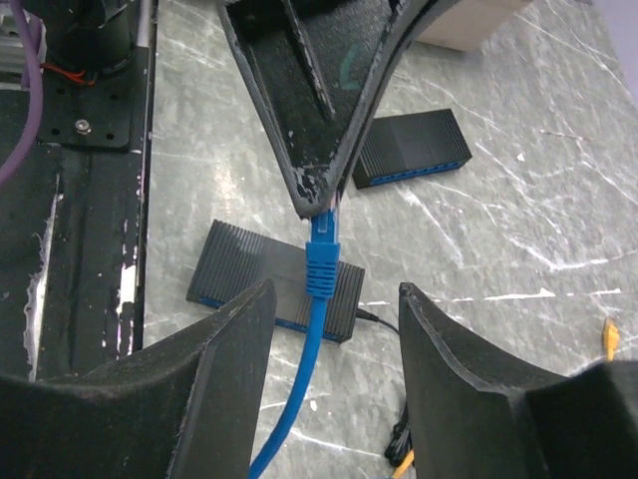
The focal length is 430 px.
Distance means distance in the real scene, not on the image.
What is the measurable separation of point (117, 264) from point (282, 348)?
5.97 inches

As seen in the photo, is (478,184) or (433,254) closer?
(433,254)

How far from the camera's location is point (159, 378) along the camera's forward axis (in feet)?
0.23

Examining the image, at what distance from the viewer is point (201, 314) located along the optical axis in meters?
0.37

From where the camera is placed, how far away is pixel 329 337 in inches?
14.91

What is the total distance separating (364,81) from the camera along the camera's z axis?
0.16 m

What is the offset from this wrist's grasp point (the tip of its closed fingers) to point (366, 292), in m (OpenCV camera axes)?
(0.041, 0.033, 0.266)

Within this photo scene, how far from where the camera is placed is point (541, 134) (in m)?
0.56

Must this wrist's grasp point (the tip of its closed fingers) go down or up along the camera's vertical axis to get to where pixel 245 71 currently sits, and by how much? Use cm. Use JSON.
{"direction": "up", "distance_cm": 7.8}

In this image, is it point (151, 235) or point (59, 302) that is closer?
point (59, 302)

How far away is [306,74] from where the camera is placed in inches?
6.29

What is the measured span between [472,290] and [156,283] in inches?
12.19

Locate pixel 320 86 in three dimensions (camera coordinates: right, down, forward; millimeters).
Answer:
(1, -56, 159)

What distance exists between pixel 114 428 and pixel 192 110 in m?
0.41

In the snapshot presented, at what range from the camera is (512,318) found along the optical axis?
454 millimetres

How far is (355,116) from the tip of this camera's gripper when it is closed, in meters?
0.07

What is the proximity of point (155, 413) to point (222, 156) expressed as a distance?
37.9 centimetres

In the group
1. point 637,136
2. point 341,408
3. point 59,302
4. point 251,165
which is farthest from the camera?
point 637,136

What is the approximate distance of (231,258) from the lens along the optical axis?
36.2cm

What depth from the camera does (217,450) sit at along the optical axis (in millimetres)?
89

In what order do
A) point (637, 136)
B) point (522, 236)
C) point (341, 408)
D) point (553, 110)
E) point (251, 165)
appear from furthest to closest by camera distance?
1. point (637, 136)
2. point (553, 110)
3. point (522, 236)
4. point (251, 165)
5. point (341, 408)

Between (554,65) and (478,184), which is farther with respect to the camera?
(554,65)

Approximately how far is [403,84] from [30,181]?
395mm

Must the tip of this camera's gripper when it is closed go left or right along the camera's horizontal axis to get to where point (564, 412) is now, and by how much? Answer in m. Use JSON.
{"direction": "right", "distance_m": 0.017}

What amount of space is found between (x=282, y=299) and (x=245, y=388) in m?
0.25

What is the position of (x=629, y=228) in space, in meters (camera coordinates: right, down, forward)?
(0.425, -0.016, 0.558)

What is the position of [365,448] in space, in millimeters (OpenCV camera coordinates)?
(40, 179, 368)
